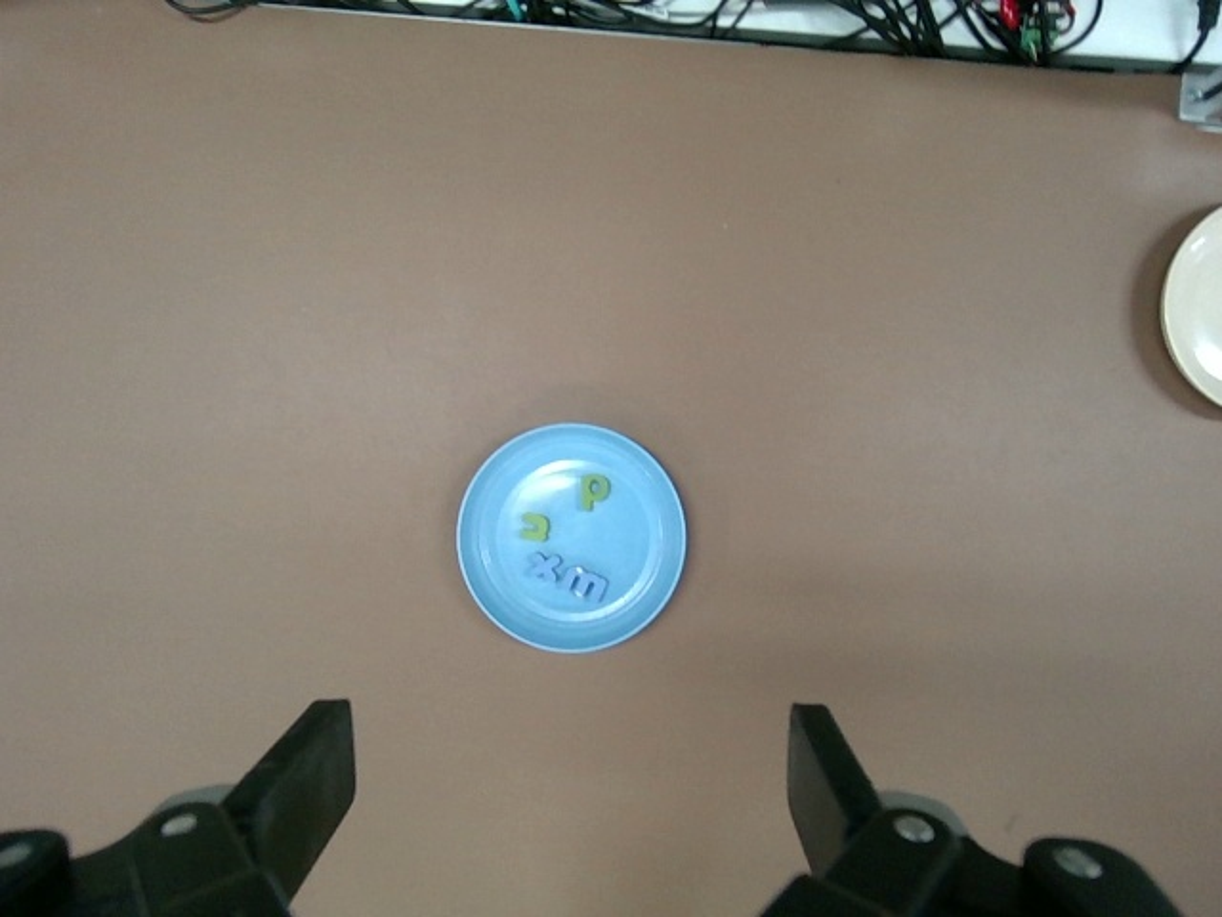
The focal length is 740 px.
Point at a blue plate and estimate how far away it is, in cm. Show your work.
Position in the image: (569, 516)
Endpoints: (457, 538), (684, 538)
Apparent size = 684 - 457 = 227 px
True size ≈ 19.9 cm
Distance = focal length × true size / apparent size = 740 × 19.9 / 227 = 64.9 cm
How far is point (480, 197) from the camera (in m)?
0.672
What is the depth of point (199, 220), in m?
0.672
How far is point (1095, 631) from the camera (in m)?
0.668
